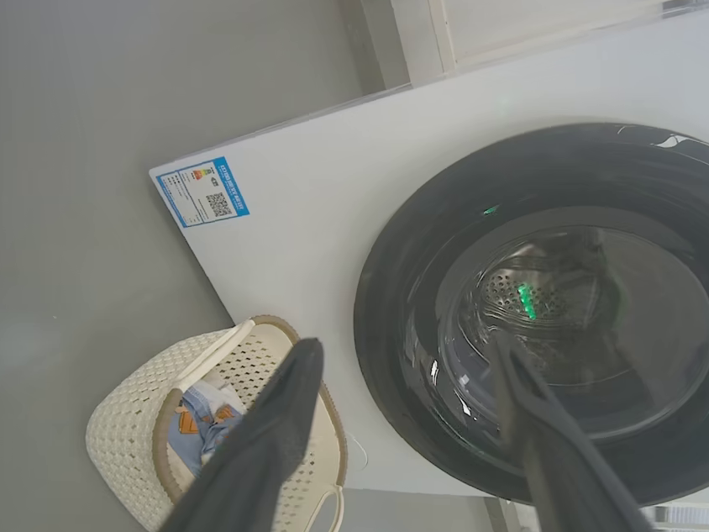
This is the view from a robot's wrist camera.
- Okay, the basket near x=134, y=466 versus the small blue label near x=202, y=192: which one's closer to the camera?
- the basket
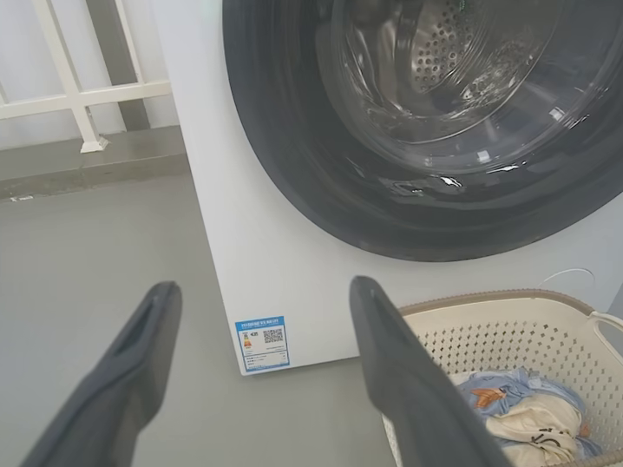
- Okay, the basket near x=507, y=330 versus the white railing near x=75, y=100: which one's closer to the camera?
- the basket
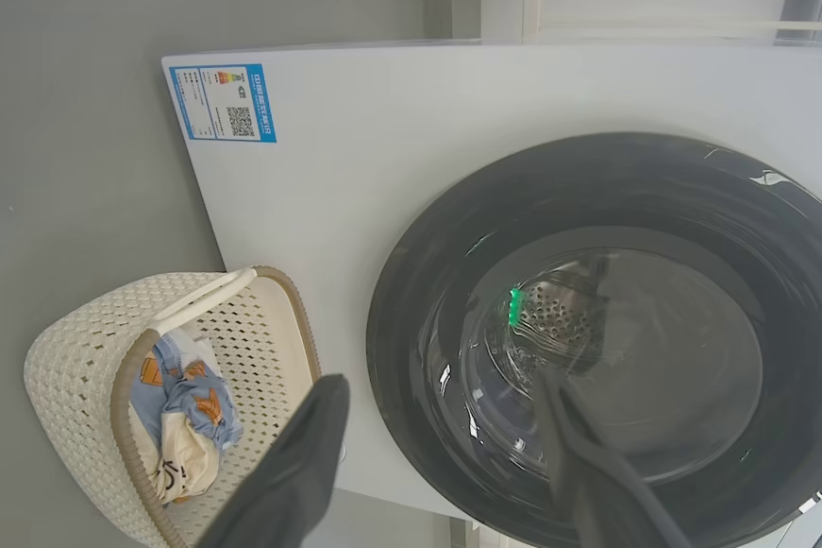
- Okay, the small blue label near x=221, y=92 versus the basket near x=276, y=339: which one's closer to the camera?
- the small blue label
